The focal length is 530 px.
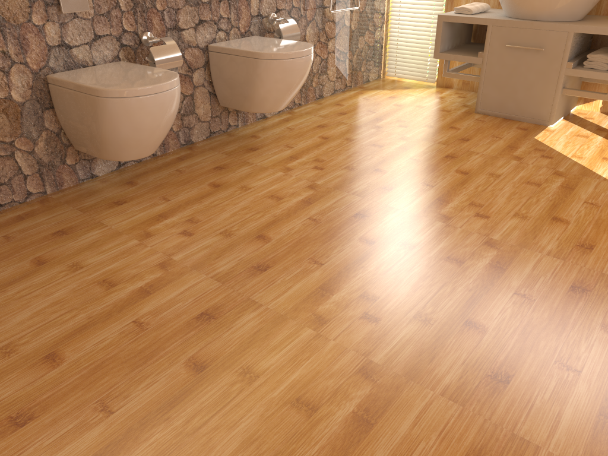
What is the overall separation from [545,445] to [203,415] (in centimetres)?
78

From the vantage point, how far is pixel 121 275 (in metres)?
1.78

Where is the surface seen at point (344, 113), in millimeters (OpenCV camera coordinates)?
(260, -745, 3414)

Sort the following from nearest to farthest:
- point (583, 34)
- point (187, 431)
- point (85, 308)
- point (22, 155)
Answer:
point (187, 431) < point (85, 308) < point (22, 155) < point (583, 34)

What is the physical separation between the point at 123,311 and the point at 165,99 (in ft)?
2.87

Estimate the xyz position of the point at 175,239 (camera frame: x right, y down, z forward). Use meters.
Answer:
(-0.48, 0.04, 1.99)

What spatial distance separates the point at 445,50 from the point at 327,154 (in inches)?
51.6

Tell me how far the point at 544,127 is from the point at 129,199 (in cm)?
238

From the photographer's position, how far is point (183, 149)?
2.84 metres

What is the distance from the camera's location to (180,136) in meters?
2.80

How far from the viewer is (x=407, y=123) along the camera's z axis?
321 cm

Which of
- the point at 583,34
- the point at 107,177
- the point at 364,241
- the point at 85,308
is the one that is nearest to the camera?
the point at 85,308

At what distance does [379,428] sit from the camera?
1211 millimetres

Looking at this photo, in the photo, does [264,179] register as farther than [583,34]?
No

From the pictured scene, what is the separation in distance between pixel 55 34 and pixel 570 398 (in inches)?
87.6

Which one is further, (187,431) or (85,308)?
(85,308)

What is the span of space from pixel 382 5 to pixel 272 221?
2.54m

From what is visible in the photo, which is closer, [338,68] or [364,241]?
[364,241]

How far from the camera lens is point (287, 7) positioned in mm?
3146

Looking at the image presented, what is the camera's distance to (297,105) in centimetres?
349

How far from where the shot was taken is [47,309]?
1614 mm

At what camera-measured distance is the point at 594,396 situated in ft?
4.22

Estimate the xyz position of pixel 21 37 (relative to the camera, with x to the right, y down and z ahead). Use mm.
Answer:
(-1099, -742, 2046)
